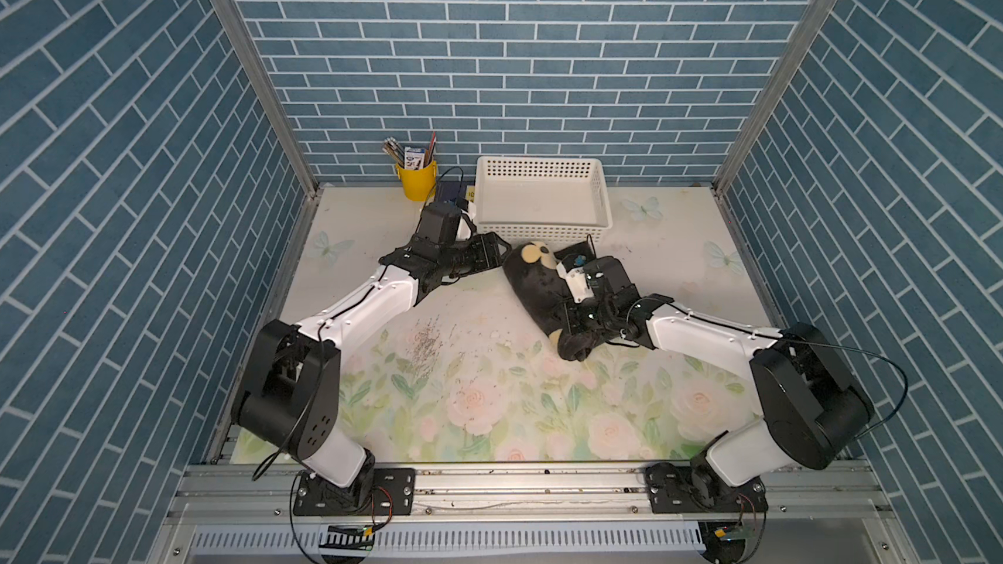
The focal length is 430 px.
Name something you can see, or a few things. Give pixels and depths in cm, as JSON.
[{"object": "white blue pencil box", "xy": [414, 157], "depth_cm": 107.1}, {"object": "bundle of pencils", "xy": [390, 146], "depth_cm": 107.4}, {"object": "red pencil", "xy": [433, 139], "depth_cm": 112.9}, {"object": "aluminium base rail", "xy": [808, 517], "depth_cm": 73.0}]
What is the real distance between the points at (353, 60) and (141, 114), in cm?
42.7
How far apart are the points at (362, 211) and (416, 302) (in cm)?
62.9
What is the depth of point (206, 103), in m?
0.831
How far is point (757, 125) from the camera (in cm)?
109.8
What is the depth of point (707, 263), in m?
1.073
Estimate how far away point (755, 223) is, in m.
1.125
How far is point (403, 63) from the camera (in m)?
0.978
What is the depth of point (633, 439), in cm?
81.4
